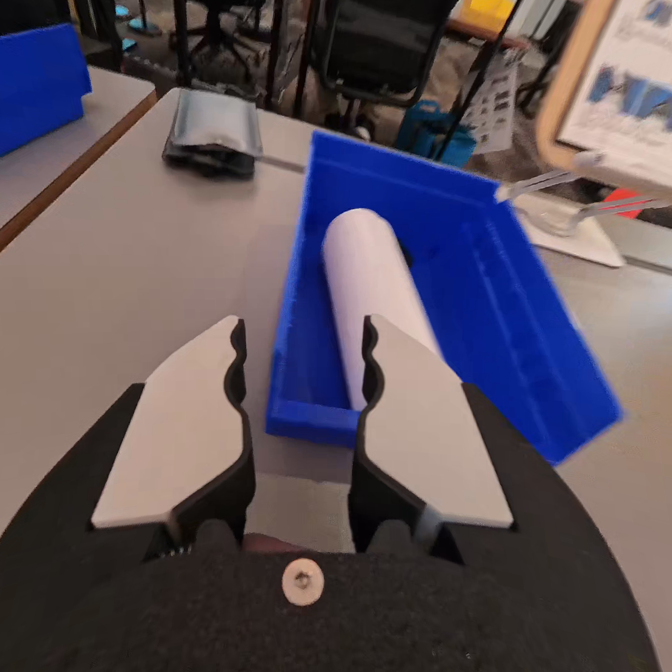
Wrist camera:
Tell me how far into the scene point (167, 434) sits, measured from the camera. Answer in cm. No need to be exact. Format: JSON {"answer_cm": 7}
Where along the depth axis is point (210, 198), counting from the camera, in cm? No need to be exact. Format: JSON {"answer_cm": 41}
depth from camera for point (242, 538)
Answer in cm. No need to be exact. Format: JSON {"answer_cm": 20}
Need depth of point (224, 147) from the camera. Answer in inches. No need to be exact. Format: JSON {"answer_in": 16}
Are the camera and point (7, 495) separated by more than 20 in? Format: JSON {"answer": false}
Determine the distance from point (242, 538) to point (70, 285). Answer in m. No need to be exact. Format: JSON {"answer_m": 0.25}
